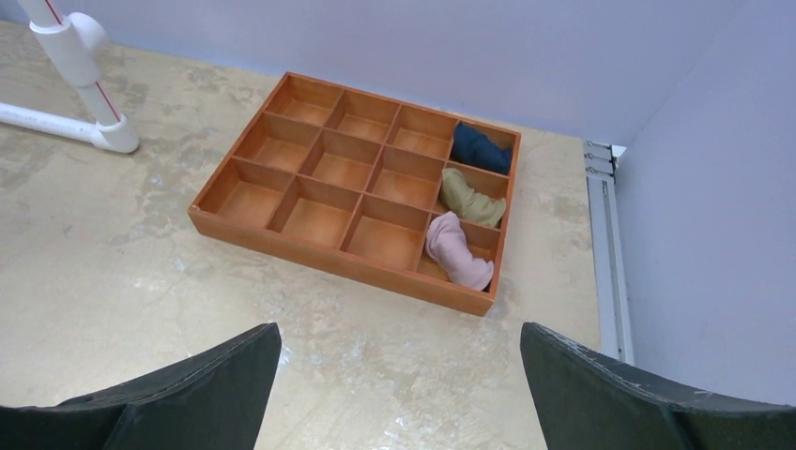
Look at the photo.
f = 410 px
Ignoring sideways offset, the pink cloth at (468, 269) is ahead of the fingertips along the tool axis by 9 inches.
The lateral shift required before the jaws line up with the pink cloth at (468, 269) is 3 inches to the right.
